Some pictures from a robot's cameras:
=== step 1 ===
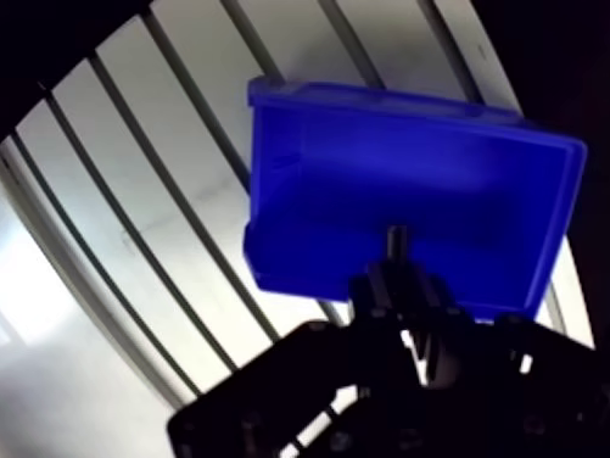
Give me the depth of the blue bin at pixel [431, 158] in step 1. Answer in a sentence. The depth is 272 mm.
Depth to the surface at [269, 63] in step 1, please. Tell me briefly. Estimated at 270 mm.
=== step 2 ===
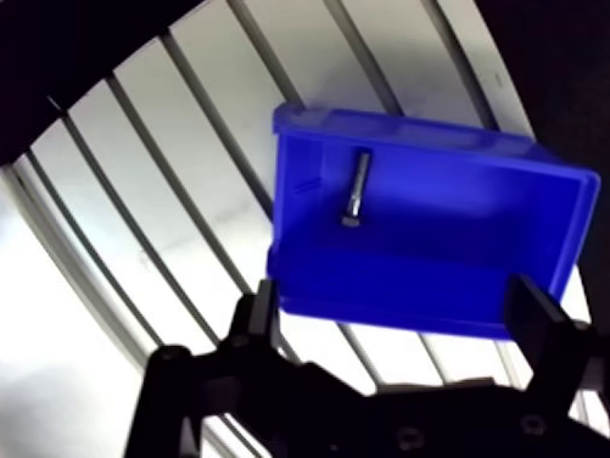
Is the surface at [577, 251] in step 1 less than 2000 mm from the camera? Yes.
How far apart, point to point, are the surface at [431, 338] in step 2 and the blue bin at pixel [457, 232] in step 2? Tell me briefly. About 92 mm, straight-line.
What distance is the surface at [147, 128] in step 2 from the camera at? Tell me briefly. Roughly 303 mm.
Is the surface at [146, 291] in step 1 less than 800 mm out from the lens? Yes.
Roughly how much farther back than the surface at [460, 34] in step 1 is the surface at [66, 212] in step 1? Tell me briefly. Roughly 94 mm farther from the camera.
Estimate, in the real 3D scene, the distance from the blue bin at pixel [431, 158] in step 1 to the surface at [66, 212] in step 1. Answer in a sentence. That's roughly 274 mm.
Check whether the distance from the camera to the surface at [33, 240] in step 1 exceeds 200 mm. Yes.
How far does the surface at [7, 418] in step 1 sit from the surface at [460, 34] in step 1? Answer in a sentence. That's roughly 608 mm.
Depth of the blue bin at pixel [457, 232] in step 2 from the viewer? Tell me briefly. Maybe 290 mm.
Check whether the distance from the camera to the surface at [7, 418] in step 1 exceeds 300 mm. Yes.
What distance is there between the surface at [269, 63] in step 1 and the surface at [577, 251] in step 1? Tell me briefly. Approximately 1308 mm.
